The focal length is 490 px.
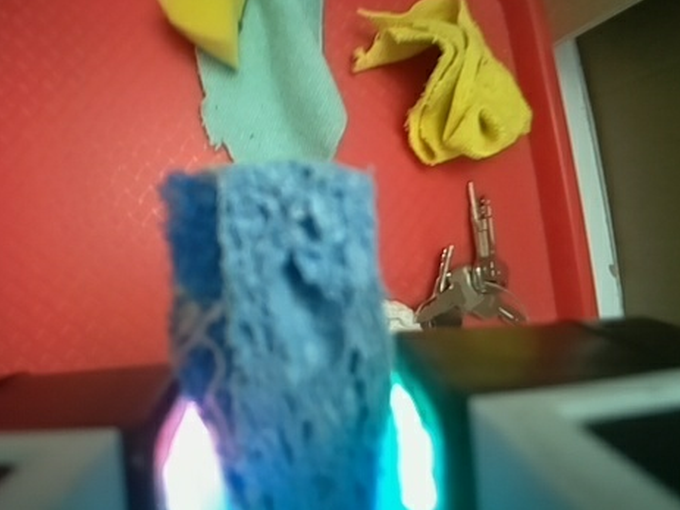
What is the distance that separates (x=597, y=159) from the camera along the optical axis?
0.31m

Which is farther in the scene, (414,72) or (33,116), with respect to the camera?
(414,72)

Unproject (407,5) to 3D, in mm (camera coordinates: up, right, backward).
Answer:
(139, 38, -263)

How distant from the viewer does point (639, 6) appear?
26.5 cm

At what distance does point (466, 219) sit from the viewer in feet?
0.90

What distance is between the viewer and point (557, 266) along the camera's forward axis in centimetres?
29.0

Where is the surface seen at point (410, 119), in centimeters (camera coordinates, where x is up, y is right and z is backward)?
(6.9, 3.6, -24.7)

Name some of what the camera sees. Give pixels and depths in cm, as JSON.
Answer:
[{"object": "pale cloth", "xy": [284, 59], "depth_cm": 22.5}, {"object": "yellow rag", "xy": [460, 84], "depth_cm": 23.9}, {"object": "yellow sponge", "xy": [207, 0], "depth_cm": 20.0}, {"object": "tray", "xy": [28, 165], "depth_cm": 20.5}]

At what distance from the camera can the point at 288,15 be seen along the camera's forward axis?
21.9cm

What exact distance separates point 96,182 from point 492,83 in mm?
204

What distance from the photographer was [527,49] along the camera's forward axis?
0.28 metres

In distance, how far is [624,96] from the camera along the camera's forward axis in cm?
28.9

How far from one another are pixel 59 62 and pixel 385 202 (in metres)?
0.17

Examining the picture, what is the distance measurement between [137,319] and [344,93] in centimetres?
15.4

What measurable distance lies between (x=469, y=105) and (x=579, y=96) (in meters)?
0.11

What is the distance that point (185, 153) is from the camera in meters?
0.23

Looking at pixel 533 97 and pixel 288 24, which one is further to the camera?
pixel 533 97
